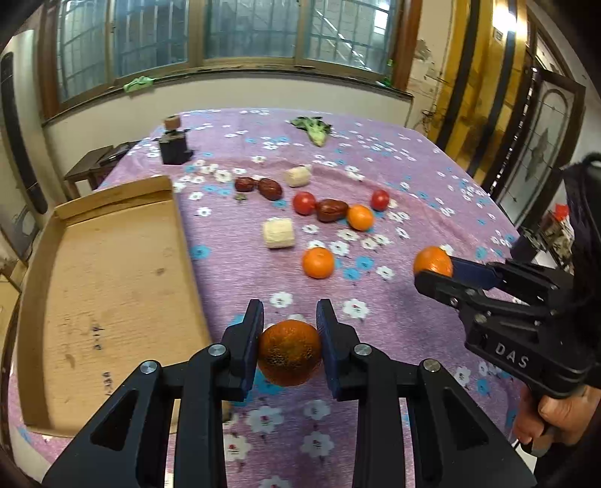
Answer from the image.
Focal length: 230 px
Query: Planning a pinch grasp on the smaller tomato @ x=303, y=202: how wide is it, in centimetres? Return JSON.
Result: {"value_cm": 3.0}
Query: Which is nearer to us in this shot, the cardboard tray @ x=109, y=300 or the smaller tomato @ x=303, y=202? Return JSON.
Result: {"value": "cardboard tray"}
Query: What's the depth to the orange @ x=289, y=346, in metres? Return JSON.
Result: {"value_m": 0.094}
